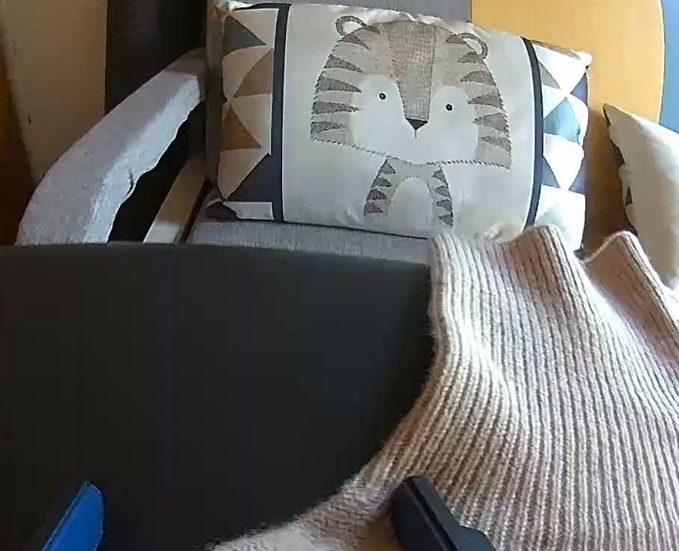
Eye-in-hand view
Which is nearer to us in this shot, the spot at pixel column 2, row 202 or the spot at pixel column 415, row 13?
spot at pixel column 415, row 13
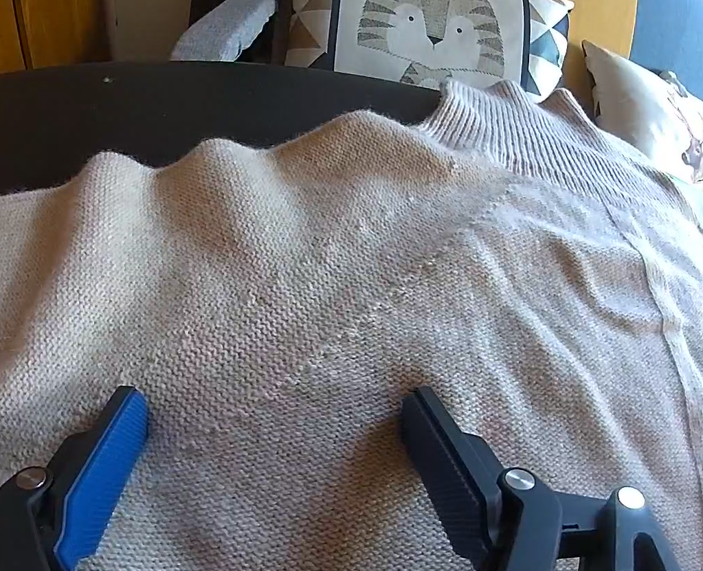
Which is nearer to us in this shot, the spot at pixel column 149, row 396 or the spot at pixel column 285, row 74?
spot at pixel column 149, row 396
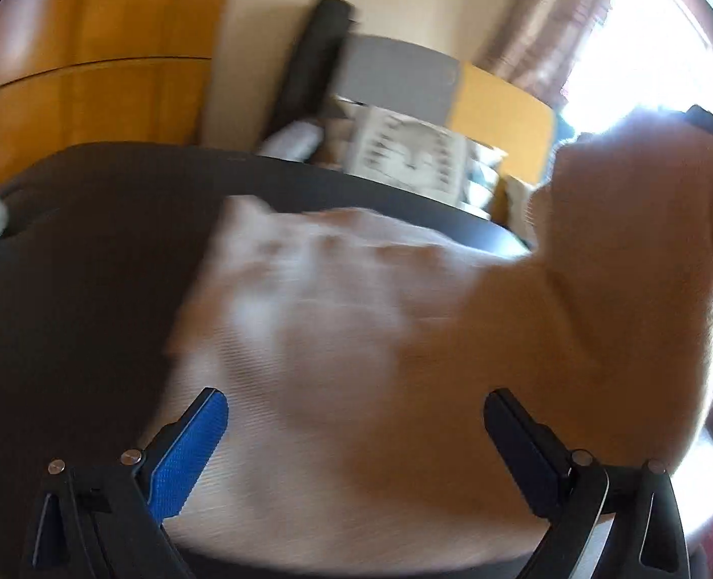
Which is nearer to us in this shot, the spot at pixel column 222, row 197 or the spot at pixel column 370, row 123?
spot at pixel column 222, row 197
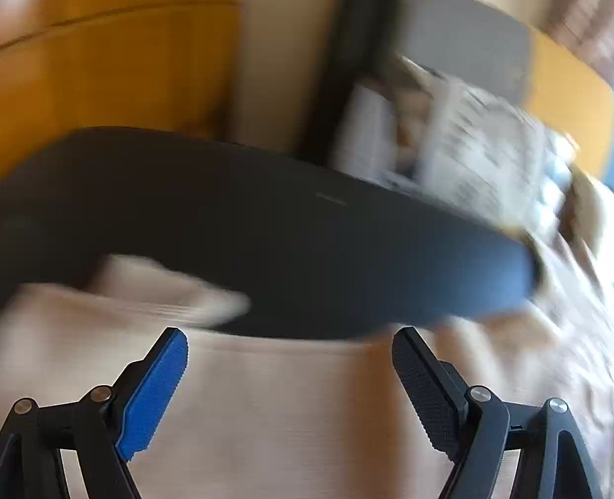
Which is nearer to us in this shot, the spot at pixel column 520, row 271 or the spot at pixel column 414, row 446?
spot at pixel column 414, row 446
